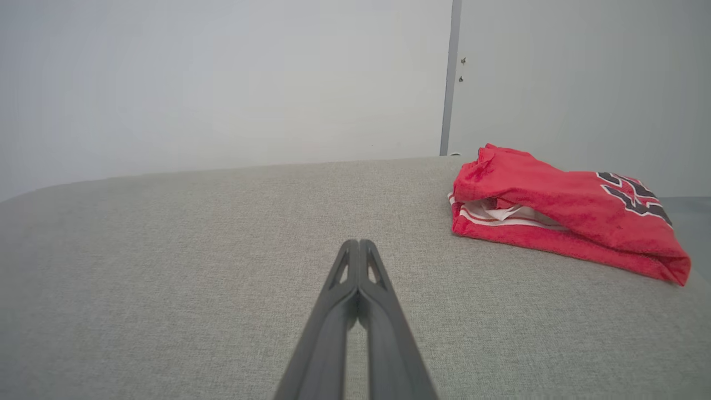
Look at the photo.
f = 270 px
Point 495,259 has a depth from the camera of 9.8 inches.
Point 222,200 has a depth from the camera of 14.5 inches.
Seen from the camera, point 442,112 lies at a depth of 25.0 inches.
